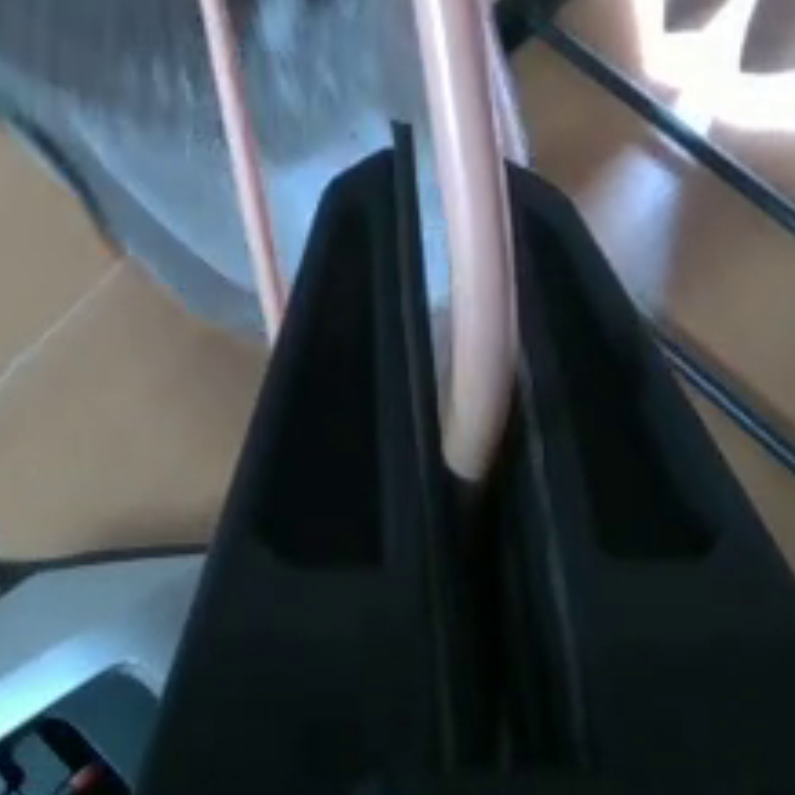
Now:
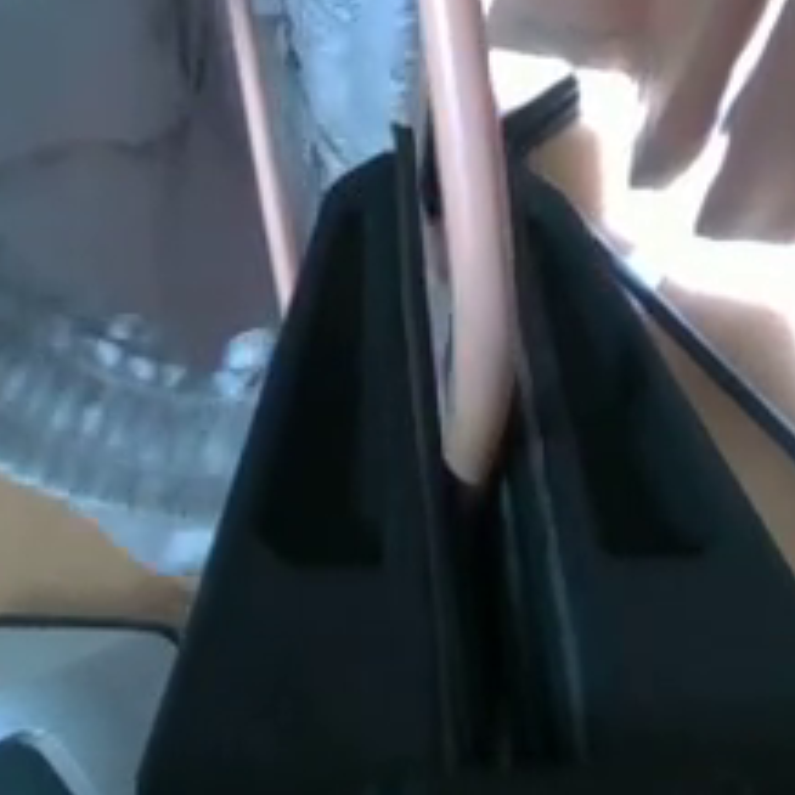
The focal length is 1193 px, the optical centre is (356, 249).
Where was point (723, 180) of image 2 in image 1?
[763, 11]
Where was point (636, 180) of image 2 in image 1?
[671, 24]
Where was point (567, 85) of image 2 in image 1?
out of view
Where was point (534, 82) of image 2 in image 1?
out of view
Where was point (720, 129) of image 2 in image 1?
out of view
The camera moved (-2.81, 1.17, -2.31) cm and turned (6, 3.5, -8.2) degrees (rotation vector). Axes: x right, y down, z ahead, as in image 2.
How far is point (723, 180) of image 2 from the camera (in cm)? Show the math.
In image 1: (763, 11)
Lens distortion: small
Corrected for the turn = (763, 11) rotated by (-6, -3.5, 8.2) degrees = (699, 195)
Shift in x = 699 - 723 = -24 px
Pixels from centre = 699 - 356 = 343 px
Depth = (focal length × move right - pixels from centre × move ahead) / shift = (1193 × (-2.81) - 343 × (-2.31)) / (-24) = (-3352.33 - (-792.33)) / (-24) = -2560 / (-24) = 106.7 cm
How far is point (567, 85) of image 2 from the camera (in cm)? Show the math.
In image 1: out of view, so can't triangulate
Estimated depth ≈ 115.2 cm
